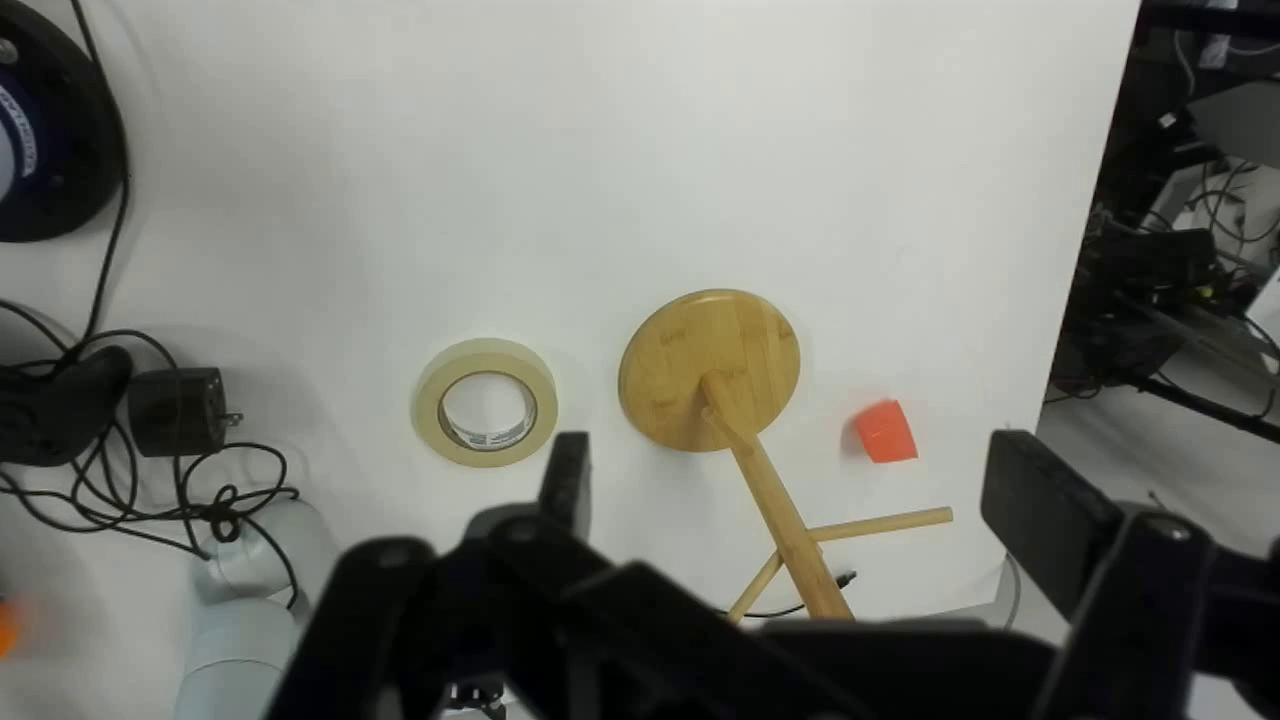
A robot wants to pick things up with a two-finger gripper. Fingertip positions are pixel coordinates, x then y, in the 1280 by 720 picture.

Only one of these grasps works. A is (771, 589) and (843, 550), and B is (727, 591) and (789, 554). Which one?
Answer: A

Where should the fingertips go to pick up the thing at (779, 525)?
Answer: [[782, 592], [843, 570]]

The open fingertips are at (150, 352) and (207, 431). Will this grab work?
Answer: No

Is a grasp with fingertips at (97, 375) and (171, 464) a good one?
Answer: No

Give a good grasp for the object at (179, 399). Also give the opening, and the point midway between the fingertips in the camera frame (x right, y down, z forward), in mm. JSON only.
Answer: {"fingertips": [[111, 383], [238, 435]], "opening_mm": 90, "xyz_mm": [-348, 37, 550]}

